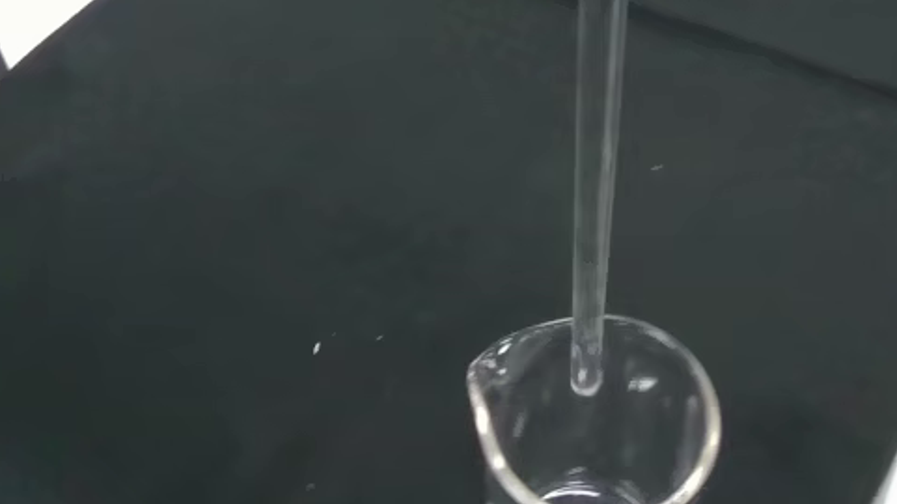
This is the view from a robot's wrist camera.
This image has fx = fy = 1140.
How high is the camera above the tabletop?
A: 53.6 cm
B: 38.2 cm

B

